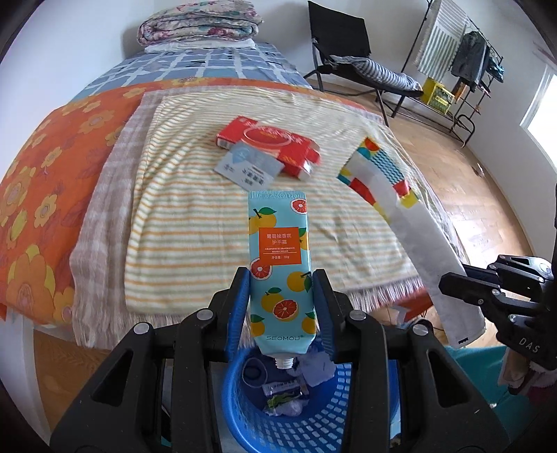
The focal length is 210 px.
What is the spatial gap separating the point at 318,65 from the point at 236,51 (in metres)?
0.557

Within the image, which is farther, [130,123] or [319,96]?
[319,96]

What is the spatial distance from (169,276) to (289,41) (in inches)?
75.16

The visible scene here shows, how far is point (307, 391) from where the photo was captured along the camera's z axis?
1.169ft

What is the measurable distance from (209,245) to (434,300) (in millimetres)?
221

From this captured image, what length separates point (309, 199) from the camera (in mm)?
284

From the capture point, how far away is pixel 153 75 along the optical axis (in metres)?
0.559

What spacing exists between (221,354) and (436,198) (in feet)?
1.691

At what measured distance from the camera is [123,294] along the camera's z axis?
161 mm

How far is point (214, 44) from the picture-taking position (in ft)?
2.965

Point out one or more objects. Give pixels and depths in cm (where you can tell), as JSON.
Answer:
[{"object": "bed", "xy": [52, 167]}, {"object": "black folding chair", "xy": [339, 41], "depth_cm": 113.2}, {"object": "folded quilt", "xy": [198, 21]}, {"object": "clothes rack", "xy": [491, 44]}, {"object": "wooden floor", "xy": [469, 194]}]

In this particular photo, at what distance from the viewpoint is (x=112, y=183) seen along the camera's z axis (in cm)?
23.0

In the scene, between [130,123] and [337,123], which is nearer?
[130,123]

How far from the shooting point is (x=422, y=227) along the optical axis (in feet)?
0.432

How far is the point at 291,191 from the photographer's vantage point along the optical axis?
0.136 meters

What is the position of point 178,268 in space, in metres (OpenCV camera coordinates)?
(-0.102, 0.049, 0.195)

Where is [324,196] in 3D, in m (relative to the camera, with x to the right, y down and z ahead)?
(0.063, -0.032, 0.293)

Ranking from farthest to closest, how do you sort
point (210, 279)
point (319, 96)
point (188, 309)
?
point (319, 96) > point (210, 279) > point (188, 309)
